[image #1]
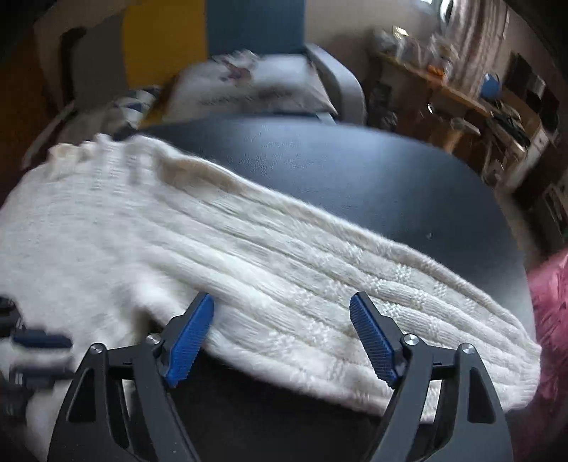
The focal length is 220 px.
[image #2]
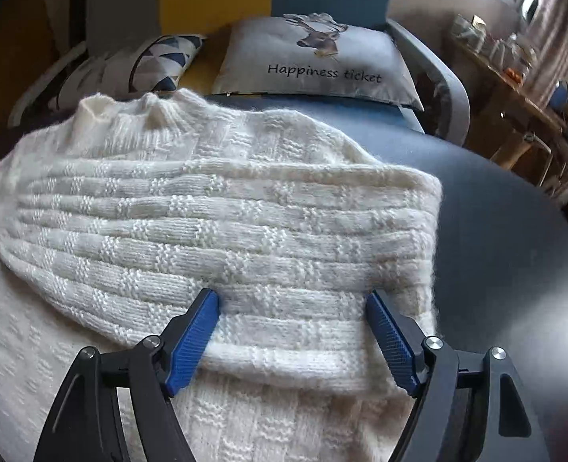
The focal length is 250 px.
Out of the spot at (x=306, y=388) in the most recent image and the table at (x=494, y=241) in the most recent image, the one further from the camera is the table at (x=494, y=241) in the most recent image.
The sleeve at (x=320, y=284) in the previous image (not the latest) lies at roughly 12 centimetres from the camera.
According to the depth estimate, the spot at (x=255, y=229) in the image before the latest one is 14 centimetres from the camera.
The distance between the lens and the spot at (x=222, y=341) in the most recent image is 10 centimetres.
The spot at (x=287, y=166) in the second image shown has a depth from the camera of 15 centimetres.
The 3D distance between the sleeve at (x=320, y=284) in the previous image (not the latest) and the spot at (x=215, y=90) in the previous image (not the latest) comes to 65 centimetres.
